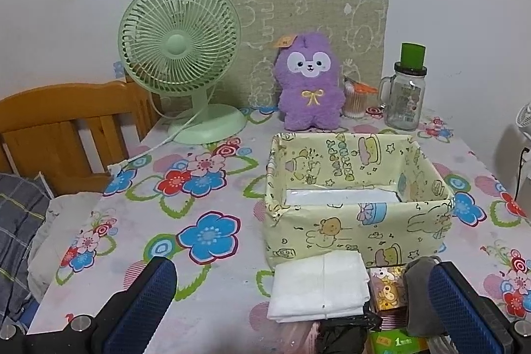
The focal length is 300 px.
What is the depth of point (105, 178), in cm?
78.8
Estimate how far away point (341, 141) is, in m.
0.404
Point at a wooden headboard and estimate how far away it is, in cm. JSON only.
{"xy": [60, 104], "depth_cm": 63.8}
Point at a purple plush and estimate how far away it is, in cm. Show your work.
Position in the image: (307, 71)
Endpoints: (281, 86), (339, 78)
Size in pixels = √((339 − 281)² + (86 − 78)²) = 59 px
Physical size ≈ 12.2 cm
Distance = focal length × physical size / size in pixels = 300 × 12.2 / 59 = 62.0 cm
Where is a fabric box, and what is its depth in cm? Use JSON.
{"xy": [389, 233], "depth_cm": 29.6}
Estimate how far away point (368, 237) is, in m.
0.295
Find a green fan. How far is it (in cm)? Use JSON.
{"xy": [180, 28], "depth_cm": 41.9}
